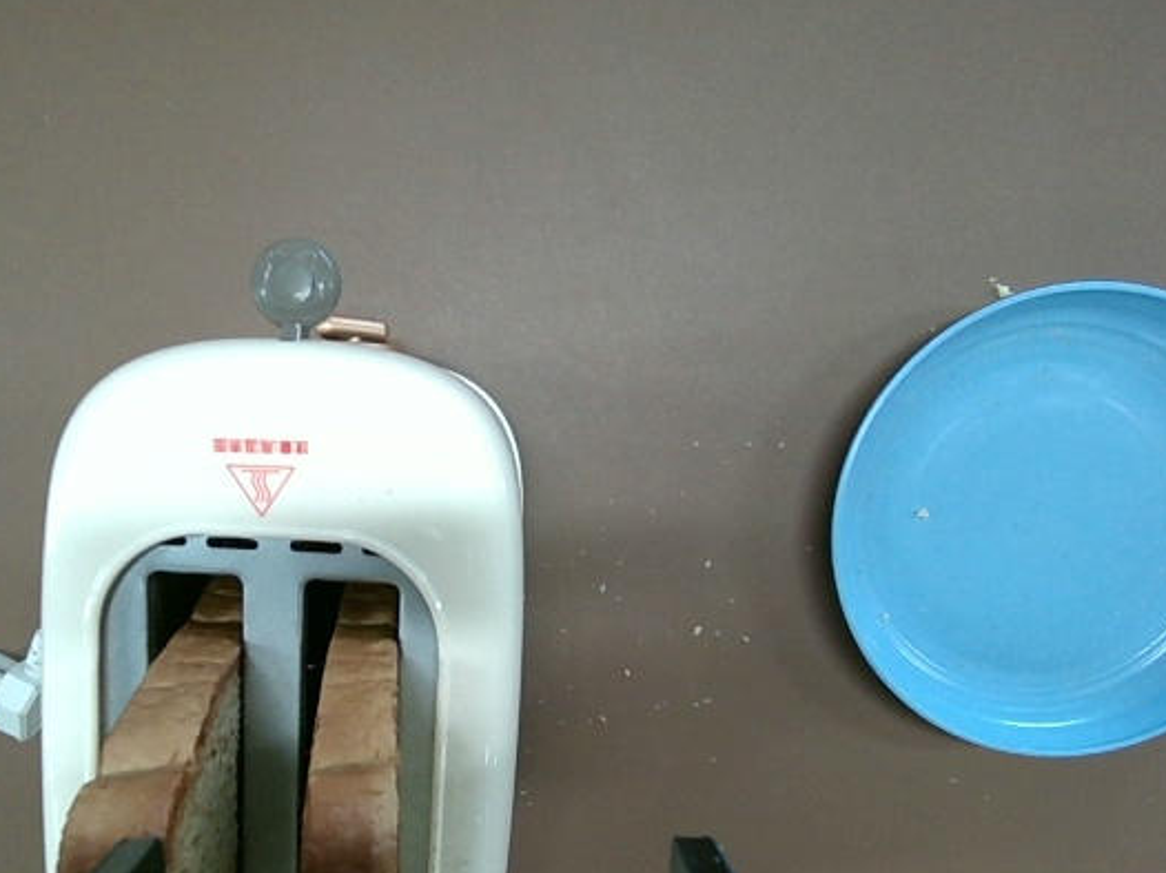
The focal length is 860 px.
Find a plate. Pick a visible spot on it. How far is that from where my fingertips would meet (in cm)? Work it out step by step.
Where the fingertips would meet: pixel (421, 857), depth ~ 16.4 cm
Plate: pixel (1007, 506), depth ~ 36.9 cm
Ahead = object depth - fingertip depth = 36.9 - 16.4 = 20.5 cm
Right of the fingertips ~ 24.0 cm
Down from the fingertips ~ -7.4 cm
Distance = sqrt(ahead**2 + right**2 + down**2) = sqrt(20.5**2 + 24.0**2 + (-7.4)**2) = 32.4 cm
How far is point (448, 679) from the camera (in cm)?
22.3
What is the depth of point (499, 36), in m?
0.35
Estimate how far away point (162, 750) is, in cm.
18.1
